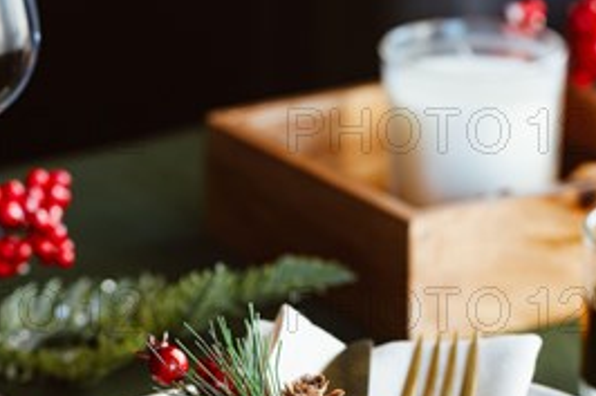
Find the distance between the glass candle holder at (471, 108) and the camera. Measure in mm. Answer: Around 1449 millimeters.
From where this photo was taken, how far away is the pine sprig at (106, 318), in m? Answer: Looks like 1.336 meters.
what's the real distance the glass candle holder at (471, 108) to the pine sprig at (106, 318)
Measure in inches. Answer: Around 9.5 inches.
